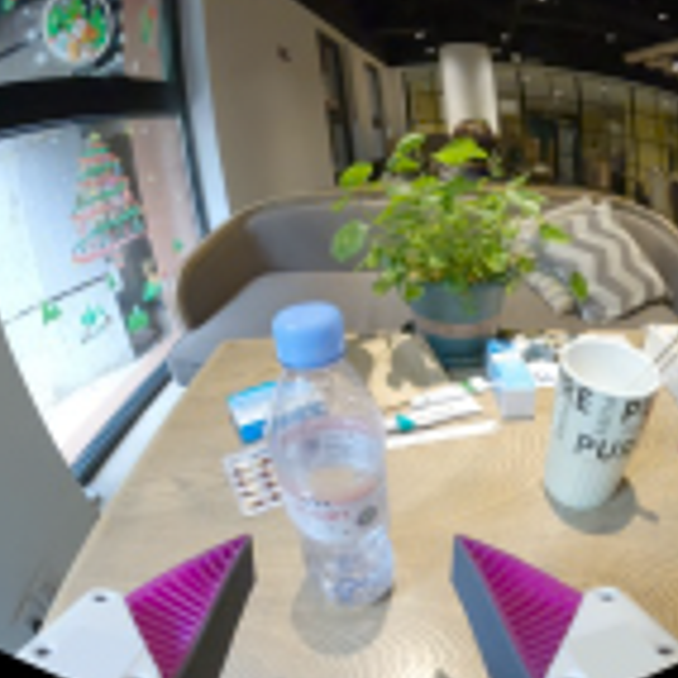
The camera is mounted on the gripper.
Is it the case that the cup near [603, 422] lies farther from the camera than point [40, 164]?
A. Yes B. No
B. No
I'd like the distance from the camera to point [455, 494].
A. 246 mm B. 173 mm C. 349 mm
C. 349 mm
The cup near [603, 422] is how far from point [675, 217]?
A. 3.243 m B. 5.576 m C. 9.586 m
A. 3.243 m
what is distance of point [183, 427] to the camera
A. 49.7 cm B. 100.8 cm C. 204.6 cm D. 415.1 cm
A. 49.7 cm
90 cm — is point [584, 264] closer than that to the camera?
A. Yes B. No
B. No
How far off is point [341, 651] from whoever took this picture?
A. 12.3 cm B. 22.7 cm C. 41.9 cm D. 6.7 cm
B. 22.7 cm
